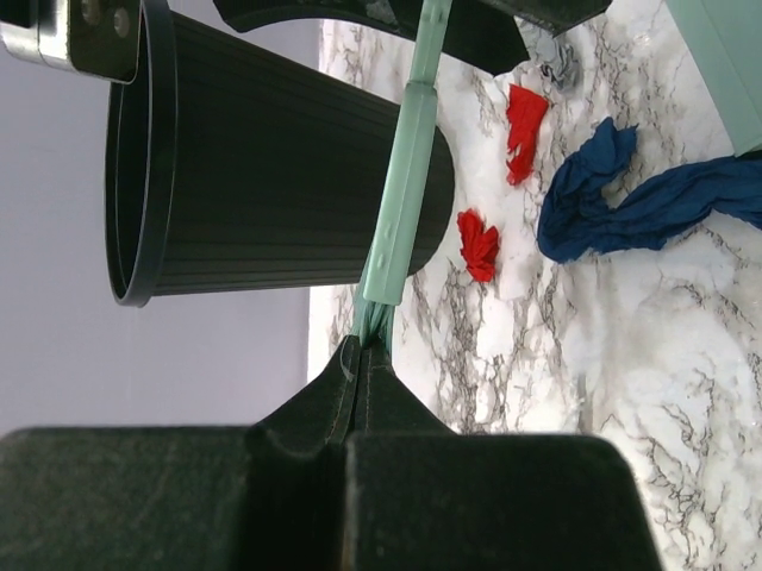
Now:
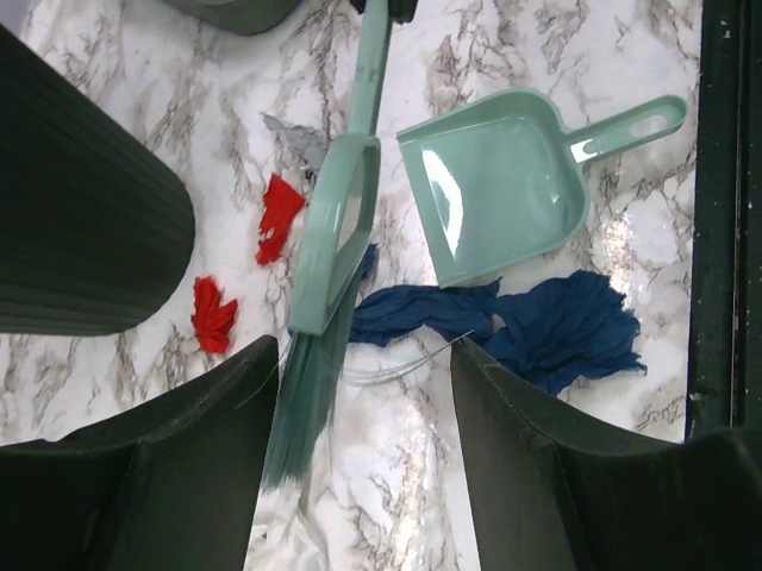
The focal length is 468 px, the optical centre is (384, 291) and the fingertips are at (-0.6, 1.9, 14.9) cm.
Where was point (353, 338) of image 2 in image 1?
[619, 245]
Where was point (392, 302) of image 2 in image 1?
[664, 192]
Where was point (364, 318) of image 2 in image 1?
[629, 218]
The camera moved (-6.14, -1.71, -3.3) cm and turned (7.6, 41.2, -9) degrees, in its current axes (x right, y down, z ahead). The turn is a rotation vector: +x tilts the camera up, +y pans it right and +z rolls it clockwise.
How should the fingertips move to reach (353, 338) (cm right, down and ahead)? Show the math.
Match in image 1: (619, 245)
Lens distortion: small
With the camera's turn undone = (619, 245) rotated by (-7.6, -41.2, 9) degrees = (262, 319)
Parallax in x = 262 − 353 = -91 px
Pixels from centre = 262 − 384 = -122 px
Depth = (focal length × move right − pixels from centre × move ahead) ÷ parallax = (468 × (-6.14) − (-122) × (-3.3)) ÷ (-91) = (-2873.52 − 402.6) ÷ (-91) = -3276.12 ÷ (-91) = 36.0 cm
Right of the camera = (x − centre x) × depth ÷ focal length = (353 − 384) × 36.0 ÷ 468 = -2.4 cm
Down from the camera = (y − centre y) × depth ÷ focal length = (338 − 291) × 36.0 ÷ 468 = 3.6 cm
Offset = (right, down, depth) − fingertips = (-2.4, 3.6, 36.0) − (-0.6, 1.9, 14.9) = (-1.8, 1.7, 21.1) cm
Between the fingers? no
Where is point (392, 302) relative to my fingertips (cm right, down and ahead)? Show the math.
Match in image 1: (664, 192)
Lens distortion: small
With the camera's turn undone = (664, 192) rotated by (-7.6, -41.2, 9) degrees = (304, 280)
Parallax in x = 304 − 392 = -88 px
Pixels from centre = 304 − 384 = -80 px
Depth = (focal length × move right − pixels from centre × move ahead) ÷ parallax = (468 × (-6.14) − (-80) × (-3.3)) ÷ (-88) = (-2873.52 − 264) ÷ (-88) = -3137.52 ÷ (-88) = 35.7 cm
Right of the camera = (x − centre x) × depth ÷ focal length = (392 − 384) × 35.7 ÷ 468 = 0.6 cm
Down from the camera = (y − centre y) × depth ÷ focal length = (302 − 291) × 35.7 ÷ 468 = 0.8 cm
Offset = (right, down, depth) − fingertips = (0.6, 0.8, 35.7) − (-0.6, 1.9, 14.9) = (1.2, -1.1, 20.8) cm
Between the fingers? no
